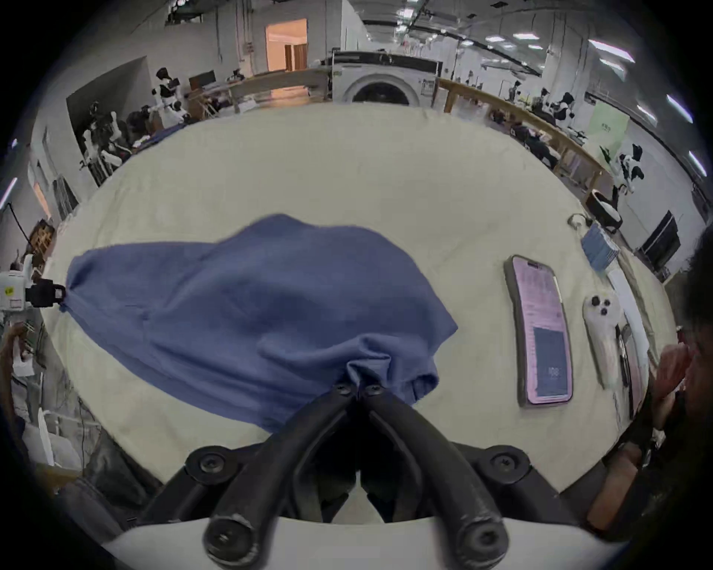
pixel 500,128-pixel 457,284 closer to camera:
Pixel 457,284.
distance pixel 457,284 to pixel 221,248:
0.24 m.
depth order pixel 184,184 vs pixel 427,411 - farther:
Pixel 184,184.
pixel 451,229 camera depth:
0.23 m.
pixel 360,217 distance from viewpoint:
0.23 m.
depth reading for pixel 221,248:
0.19 m.
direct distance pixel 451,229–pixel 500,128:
5.64 m.
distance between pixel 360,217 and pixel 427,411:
0.20 m.
